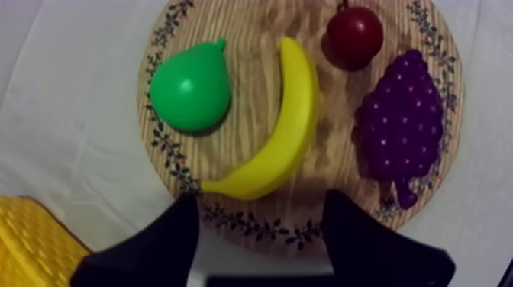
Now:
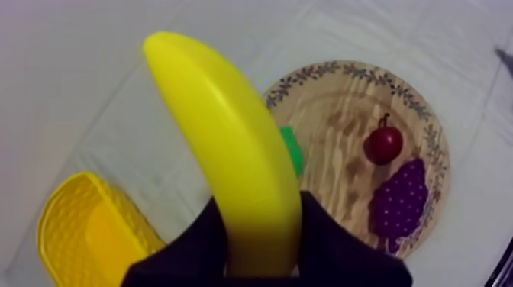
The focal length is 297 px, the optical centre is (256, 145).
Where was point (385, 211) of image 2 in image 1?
[382, 141]
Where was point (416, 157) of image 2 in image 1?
[407, 49]
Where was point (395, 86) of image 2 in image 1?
out of view
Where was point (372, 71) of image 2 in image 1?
out of view
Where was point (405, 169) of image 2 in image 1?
[397, 69]
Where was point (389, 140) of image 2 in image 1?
[360, 26]
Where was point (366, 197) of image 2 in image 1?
[345, 124]
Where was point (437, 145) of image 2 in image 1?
[432, 28]
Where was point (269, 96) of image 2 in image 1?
[168, 15]
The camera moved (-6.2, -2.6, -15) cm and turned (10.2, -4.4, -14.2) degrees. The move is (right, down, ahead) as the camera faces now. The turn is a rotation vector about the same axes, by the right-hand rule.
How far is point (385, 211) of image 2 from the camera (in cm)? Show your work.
Match in image 1: (382, 141)
Lens distortion: too large to triangulate
Depth: about 35.3 cm
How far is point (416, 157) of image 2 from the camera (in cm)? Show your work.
Match in image 1: (407, 49)
Lens distortion: too large to triangulate
Depth: about 39.4 cm
